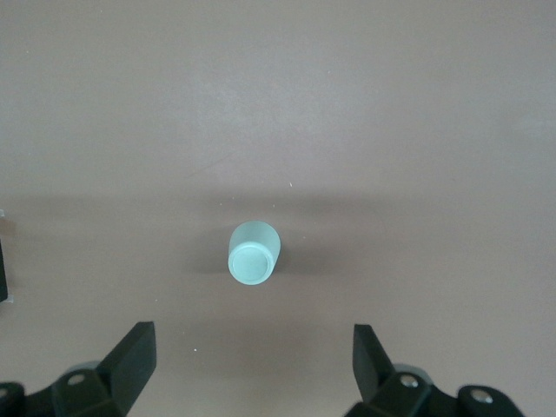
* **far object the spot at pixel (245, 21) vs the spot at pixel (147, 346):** the spot at pixel (245, 21)
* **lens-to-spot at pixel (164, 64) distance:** 45 centimetres
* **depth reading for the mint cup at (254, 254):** 41 centimetres
